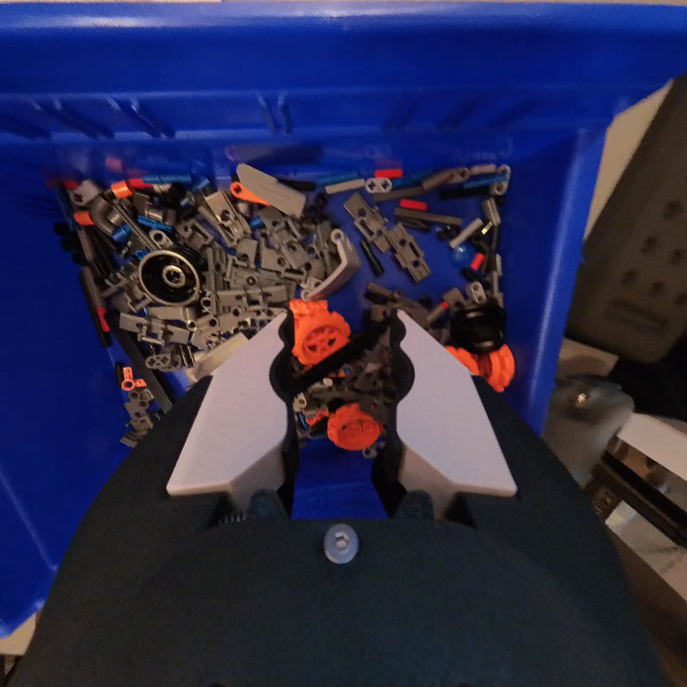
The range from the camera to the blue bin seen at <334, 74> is 88 millimeters.
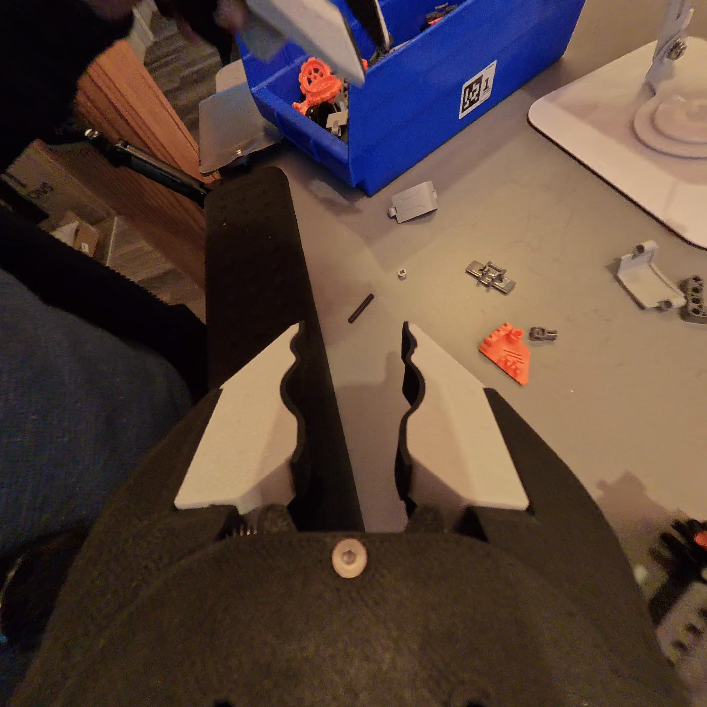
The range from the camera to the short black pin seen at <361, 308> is 250 millimeters.
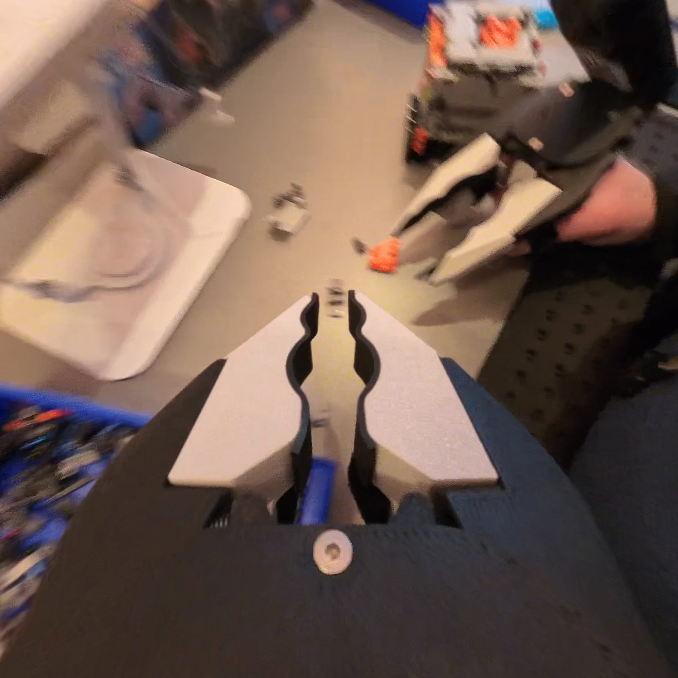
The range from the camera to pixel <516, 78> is 255 millimeters.
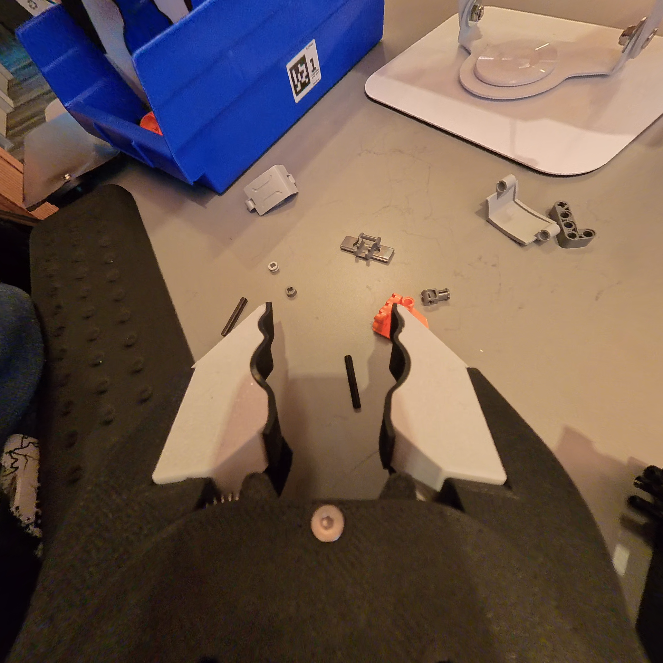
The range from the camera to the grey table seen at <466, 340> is 161 millimeters.
